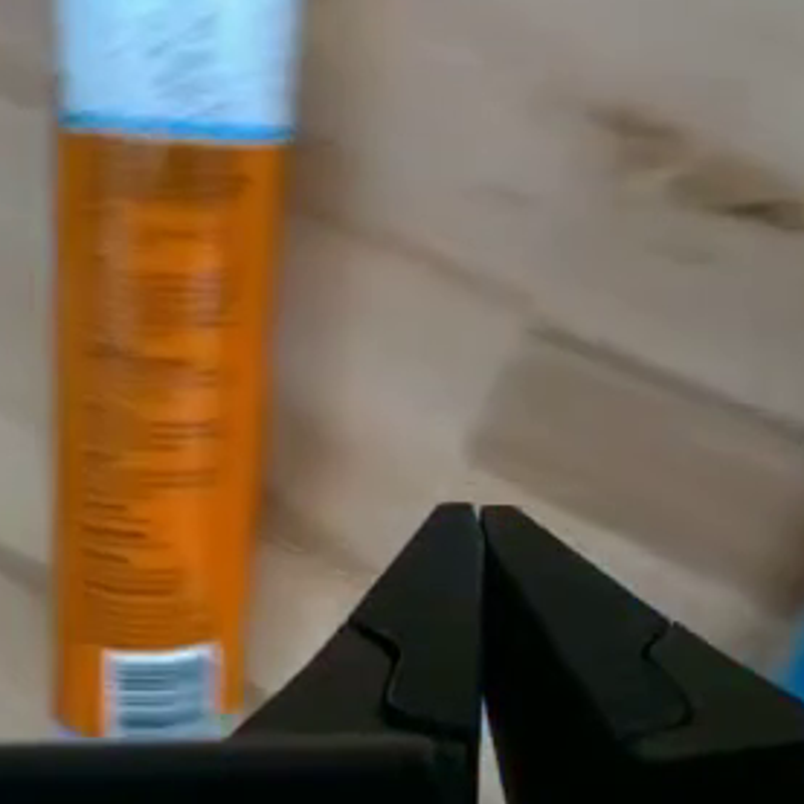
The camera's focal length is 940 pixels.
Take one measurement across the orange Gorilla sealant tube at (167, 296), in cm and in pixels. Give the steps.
Real span ≈ 4.4 cm
Endpoints: (55, 296), (270, 297)
Span in the image = √((270 - 55)² + (297 - 296)²) = 215 px
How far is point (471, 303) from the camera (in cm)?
21.4
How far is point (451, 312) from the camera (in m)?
0.216
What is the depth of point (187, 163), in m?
0.180
